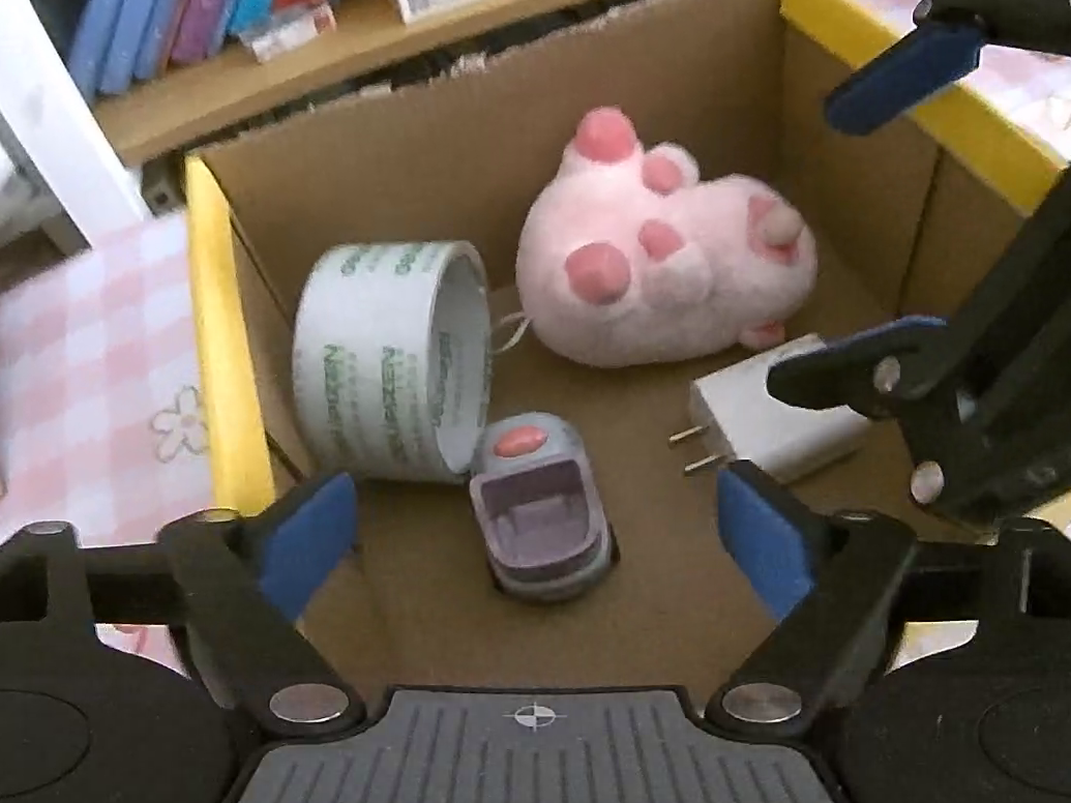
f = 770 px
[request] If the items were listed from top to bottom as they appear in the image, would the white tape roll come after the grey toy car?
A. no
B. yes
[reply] A
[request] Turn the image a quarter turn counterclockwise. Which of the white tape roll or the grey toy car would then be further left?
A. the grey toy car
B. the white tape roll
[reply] B
